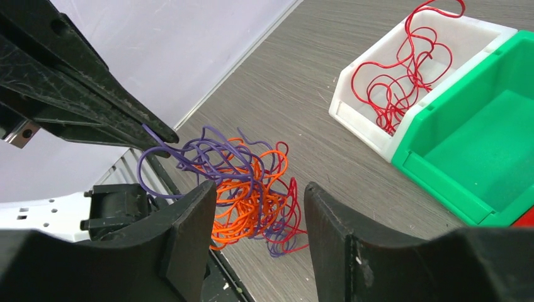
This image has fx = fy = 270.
State the lateral offset of the white bin at pixel (473, 37) with respect to the gripper tips. Tell me briefly. Answer: Should be 9.8 inches to the right.
Please estimate how far the white bin at pixel (473, 37) lies ahead of the gripper tips along its pointing axis. Tell me briefly. Answer: 8.8 inches from the fingertips.
